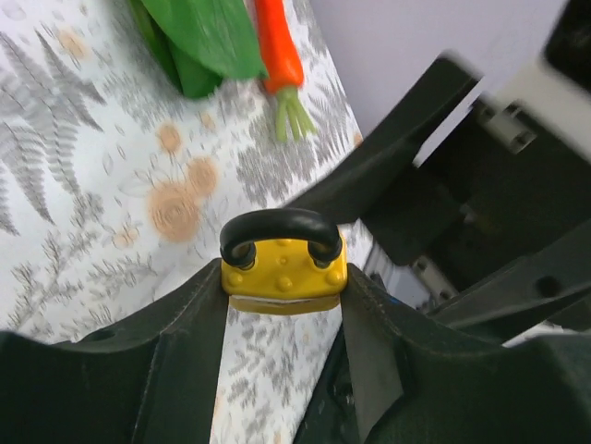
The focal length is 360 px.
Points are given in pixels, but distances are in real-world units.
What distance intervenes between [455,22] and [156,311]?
0.530 meters

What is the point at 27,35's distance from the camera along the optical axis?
20.0 centimetres

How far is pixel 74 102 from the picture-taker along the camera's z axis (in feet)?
0.709

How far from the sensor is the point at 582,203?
145 mm

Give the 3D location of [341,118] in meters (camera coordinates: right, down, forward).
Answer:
(0.075, -0.151, 0.515)

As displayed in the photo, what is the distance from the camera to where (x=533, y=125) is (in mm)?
156

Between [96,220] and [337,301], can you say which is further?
[96,220]

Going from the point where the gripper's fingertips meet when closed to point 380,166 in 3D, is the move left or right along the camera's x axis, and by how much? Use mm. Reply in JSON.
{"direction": "right", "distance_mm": 45}

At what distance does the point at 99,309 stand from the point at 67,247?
4.0cm

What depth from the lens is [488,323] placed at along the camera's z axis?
0.504 ft

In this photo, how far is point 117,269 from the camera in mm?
224

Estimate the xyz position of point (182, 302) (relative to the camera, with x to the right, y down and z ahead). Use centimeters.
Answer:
(-2.9, 2.1, 9.8)

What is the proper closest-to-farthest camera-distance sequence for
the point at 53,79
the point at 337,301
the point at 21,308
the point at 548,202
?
the point at 337,301 < the point at 548,202 < the point at 21,308 < the point at 53,79

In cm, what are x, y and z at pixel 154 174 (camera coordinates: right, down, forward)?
(-9.4, -3.6, 25.5)

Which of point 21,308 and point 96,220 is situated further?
point 96,220

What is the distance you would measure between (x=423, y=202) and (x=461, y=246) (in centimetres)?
2.9

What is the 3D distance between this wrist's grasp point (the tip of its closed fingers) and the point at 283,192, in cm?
23.5

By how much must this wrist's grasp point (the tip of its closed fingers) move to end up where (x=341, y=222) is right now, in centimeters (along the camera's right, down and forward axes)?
(3.1, -2.0, 5.2)

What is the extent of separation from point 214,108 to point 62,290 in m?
0.188

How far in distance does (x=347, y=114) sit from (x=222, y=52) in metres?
0.323

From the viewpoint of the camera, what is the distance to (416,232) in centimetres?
19.4

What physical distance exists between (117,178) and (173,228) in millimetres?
51

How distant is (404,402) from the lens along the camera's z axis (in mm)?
64

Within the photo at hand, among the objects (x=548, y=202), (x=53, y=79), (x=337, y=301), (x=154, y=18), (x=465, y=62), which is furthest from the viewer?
(x=465, y=62)

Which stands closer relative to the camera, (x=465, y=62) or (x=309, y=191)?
(x=309, y=191)

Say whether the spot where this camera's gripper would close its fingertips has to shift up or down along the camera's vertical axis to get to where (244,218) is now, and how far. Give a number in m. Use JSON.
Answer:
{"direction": "up", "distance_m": 0.020}

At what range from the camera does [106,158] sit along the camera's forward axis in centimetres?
22.7
